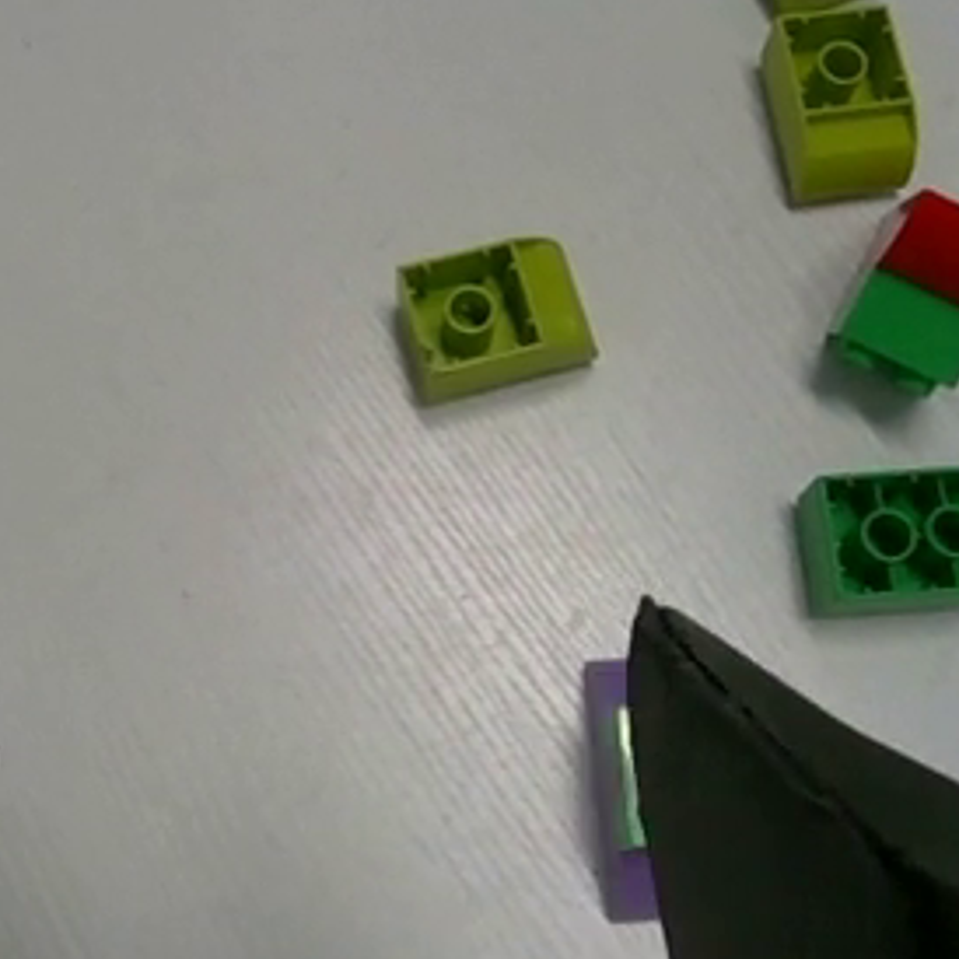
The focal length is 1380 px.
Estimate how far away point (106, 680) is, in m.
0.35
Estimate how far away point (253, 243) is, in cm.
38.4
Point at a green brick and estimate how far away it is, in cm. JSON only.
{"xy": [894, 537], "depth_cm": 34.0}
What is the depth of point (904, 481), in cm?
33.7
